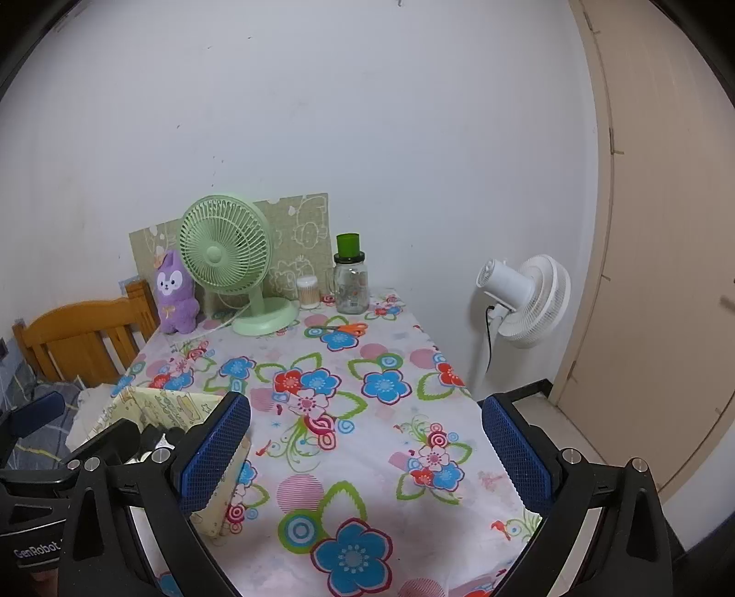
* **true distance point (539,282) to point (280,299):** 28.1 inches
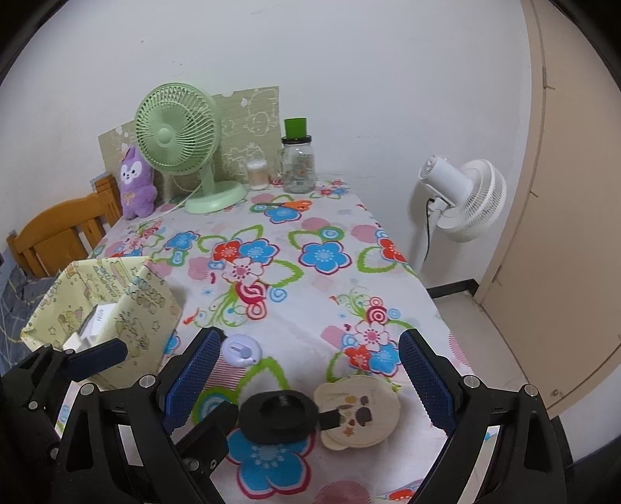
* **true distance point (190,306) to point (456,316):** 50.4 inches
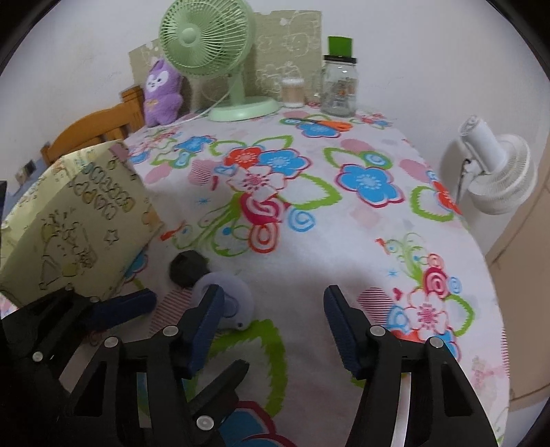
* **true distance point (338,387) to point (168,127):** 23.4 inches
